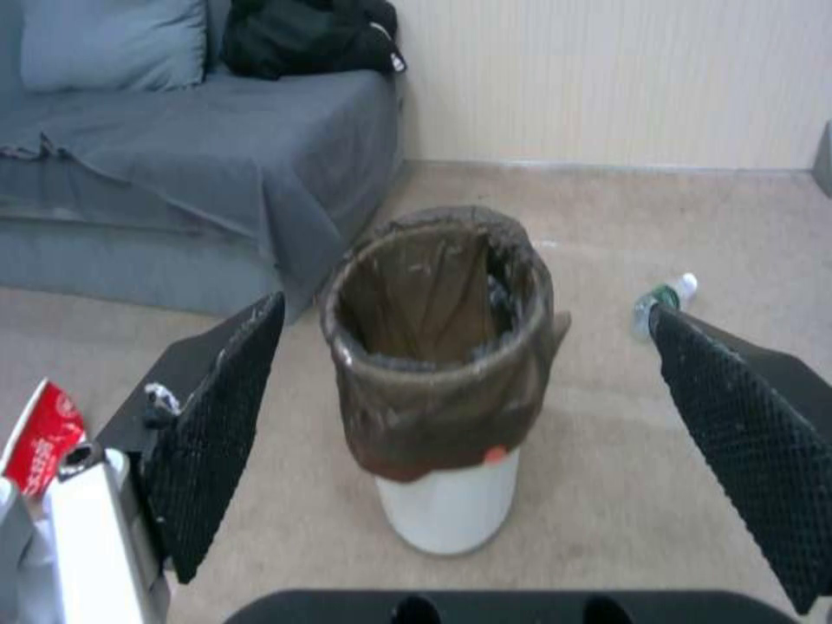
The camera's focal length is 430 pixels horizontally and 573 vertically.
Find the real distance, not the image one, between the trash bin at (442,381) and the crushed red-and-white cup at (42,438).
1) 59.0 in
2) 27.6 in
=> 2
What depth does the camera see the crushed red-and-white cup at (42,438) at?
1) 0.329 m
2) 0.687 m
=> 2
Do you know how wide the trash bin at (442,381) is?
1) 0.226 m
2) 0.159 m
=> 1
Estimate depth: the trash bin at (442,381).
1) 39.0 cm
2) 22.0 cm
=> 1
